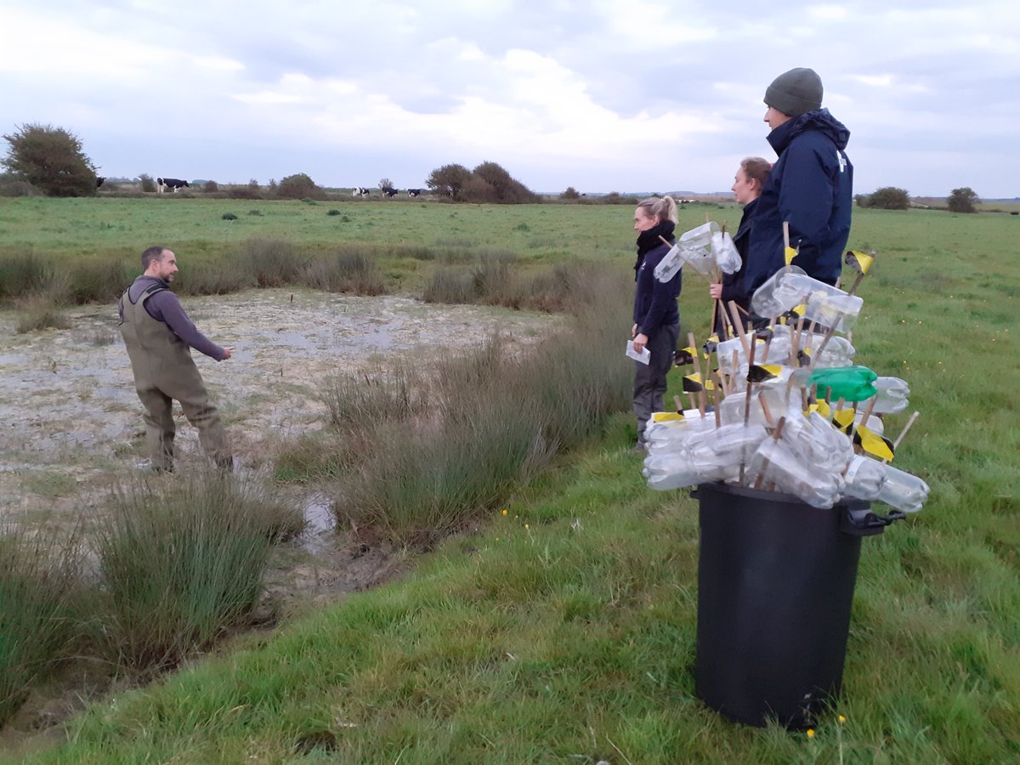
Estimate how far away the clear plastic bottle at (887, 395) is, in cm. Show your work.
Endpoints: (869, 398), (908, 398)
Physical size ≈ 12.9 cm
Size in pixels = 908 - 869 = 39 px
Focal length ≈ 770 px
Distance = focal length · physical size / size in pixels = 770 · 12.9 / 39 = 254.7 cm
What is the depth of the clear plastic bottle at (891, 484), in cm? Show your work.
Endpoints: (845, 473), (927, 496)
Physical size ≈ 27.1 cm
Size in pixels = √((927 - 845)² + (496 - 473)²) = 85 px
Distance = focal length · physical size / size in pixels = 770 · 27.1 / 85 = 245.5 cm
